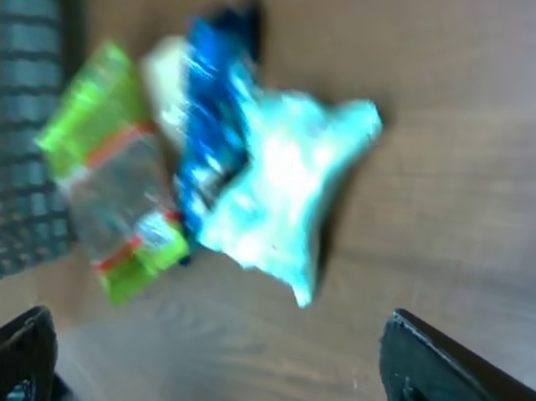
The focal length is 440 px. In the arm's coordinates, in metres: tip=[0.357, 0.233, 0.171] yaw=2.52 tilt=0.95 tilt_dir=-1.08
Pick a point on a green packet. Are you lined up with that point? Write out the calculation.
Green packet: at (98, 142)
Spot straight below the gripper: (505, 233)
Gap right in the picture ≈ -0.280 m
Gap up in the picture ≈ 0.041 m
Picture right, in the arm's axes = (cos(yaw), sin(yaw)) = (cos(2.52), sin(2.52)) = (-0.813, 0.582)
Picture up, in the arm's axes = (-sin(yaw), cos(yaw)) = (-0.582, -0.813)
Move = gap right × picture right + gap up × picture up = -0.280 × (-0.813, 0.582) + 0.041 × (-0.582, -0.813) = (0.204, -0.196) m
New position = tip + move = (0.357, 0.233) + (0.204, -0.196) = (0.561, 0.037) m
Distance to move = √(0.204² + (-0.196)²) = 0.283 m
Lined up (within 0.02 m)? 0.283 ≥ 0.02, so no
